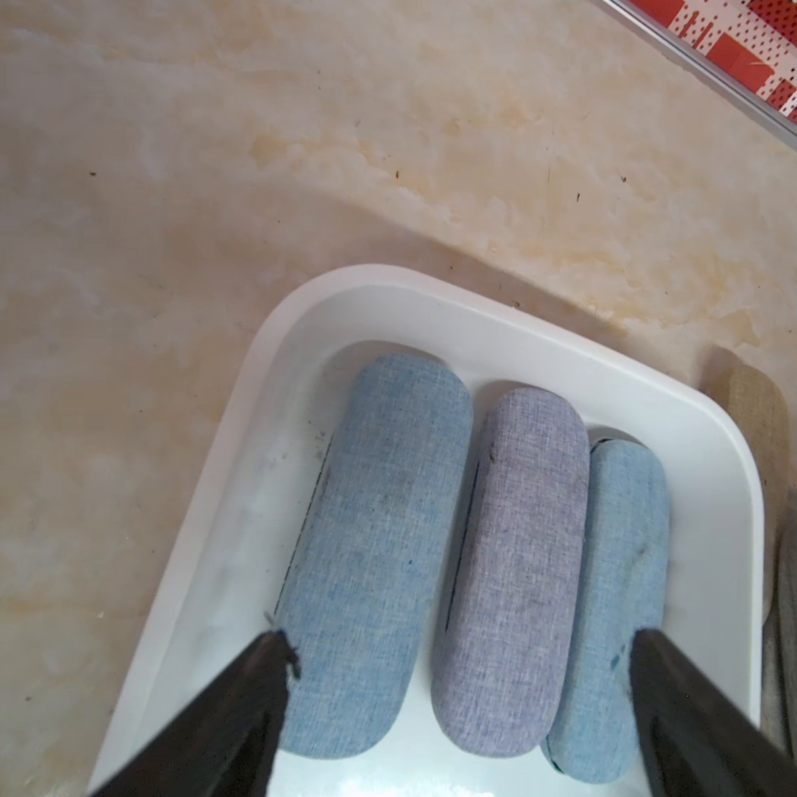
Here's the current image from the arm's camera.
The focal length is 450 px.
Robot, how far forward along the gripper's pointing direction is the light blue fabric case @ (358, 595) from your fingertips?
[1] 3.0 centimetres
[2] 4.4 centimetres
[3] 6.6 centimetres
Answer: [3] 6.6 centimetres
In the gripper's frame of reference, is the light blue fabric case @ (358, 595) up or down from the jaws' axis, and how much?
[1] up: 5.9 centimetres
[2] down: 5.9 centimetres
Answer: [2] down: 5.9 centimetres
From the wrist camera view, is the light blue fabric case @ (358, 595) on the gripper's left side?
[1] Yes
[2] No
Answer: [1] Yes
